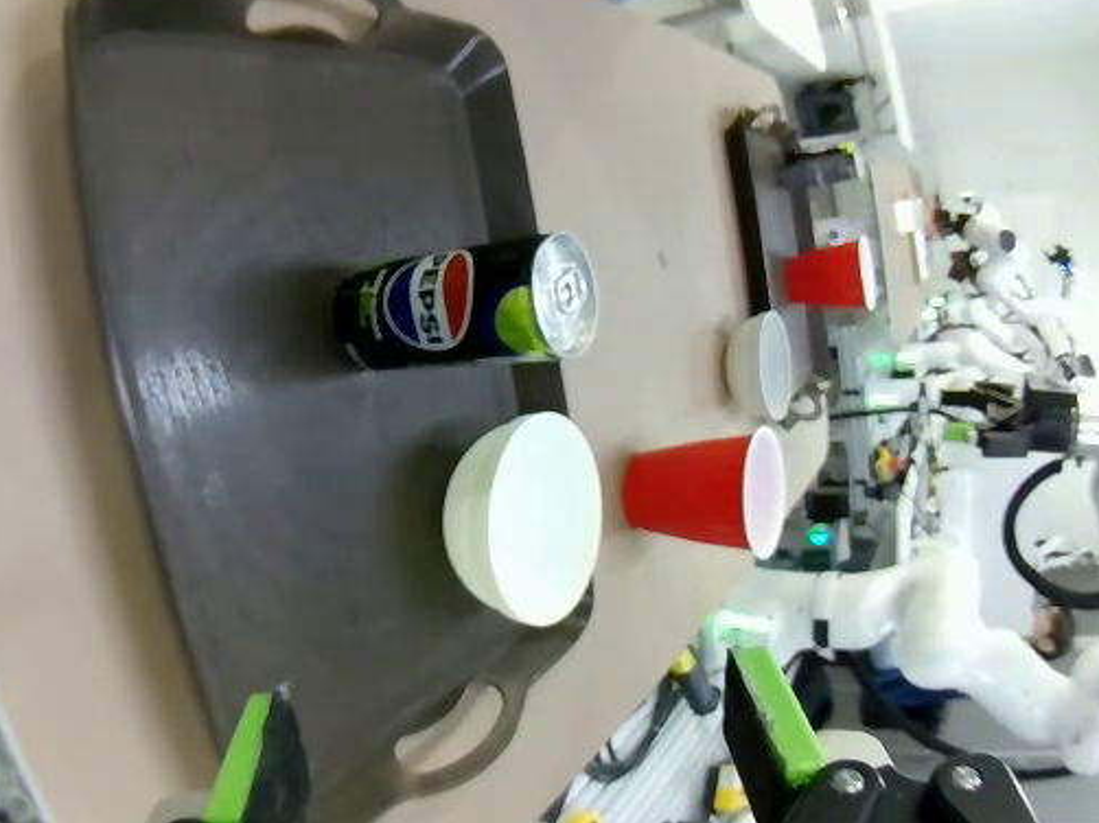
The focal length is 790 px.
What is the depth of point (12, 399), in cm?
24.6
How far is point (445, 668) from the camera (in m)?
0.42
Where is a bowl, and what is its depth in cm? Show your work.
Pixel: (524, 515)
Edge pixels: (523, 416), (523, 624)
Size in pixels = 624 − 416 = 208 px
True size ≈ 10.6 cm
Distance = focal length × true size ÷ size in pixels = 790 × 10.6 ÷ 208 = 40.3 cm
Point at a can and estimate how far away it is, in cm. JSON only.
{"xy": [456, 305], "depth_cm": 31.5}
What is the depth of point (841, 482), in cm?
238.5
